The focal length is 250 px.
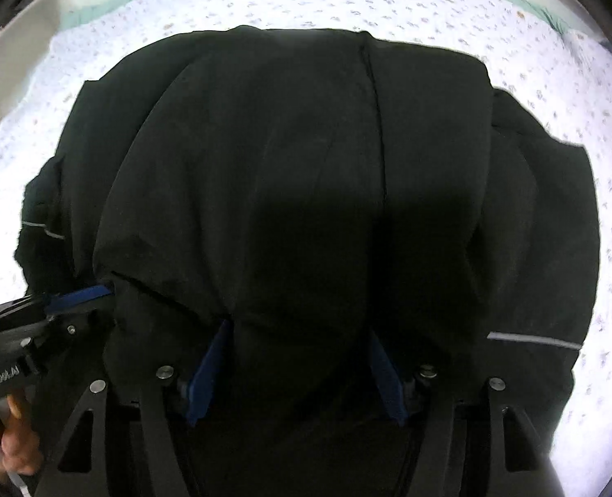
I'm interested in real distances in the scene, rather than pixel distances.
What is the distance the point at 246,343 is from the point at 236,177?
8.0 centimetres

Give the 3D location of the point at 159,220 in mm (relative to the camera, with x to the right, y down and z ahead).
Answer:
(-77, -16, 117)

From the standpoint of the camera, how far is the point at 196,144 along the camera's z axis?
0.394 ft

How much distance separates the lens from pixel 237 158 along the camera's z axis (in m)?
0.116

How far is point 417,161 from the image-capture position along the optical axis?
4.05 inches

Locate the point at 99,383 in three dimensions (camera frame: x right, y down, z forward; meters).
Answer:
(-0.076, 0.048, 0.058)

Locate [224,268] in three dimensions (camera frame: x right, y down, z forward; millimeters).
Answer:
(-39, 9, 116)

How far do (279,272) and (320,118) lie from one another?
0.244ft

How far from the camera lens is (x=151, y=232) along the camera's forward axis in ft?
0.381

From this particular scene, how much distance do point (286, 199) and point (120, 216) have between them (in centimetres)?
9.6

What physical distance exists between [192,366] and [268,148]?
9.8 cm

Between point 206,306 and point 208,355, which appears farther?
point 206,306

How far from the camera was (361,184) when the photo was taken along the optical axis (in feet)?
0.355

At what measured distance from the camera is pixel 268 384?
103 mm

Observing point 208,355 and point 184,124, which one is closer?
point 208,355

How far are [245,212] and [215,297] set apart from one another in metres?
0.045

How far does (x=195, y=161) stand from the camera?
120 mm

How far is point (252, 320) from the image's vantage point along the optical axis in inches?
4.36

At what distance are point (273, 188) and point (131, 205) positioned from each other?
0.273ft

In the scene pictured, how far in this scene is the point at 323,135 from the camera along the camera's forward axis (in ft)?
0.354
